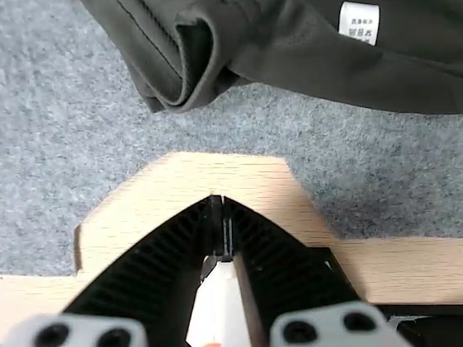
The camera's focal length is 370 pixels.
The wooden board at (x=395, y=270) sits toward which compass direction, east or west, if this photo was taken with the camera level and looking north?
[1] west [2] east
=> [2] east
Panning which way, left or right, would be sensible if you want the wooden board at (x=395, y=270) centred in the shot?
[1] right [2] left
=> [1] right
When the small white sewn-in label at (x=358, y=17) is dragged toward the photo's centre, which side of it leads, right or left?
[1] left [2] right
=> [1] left
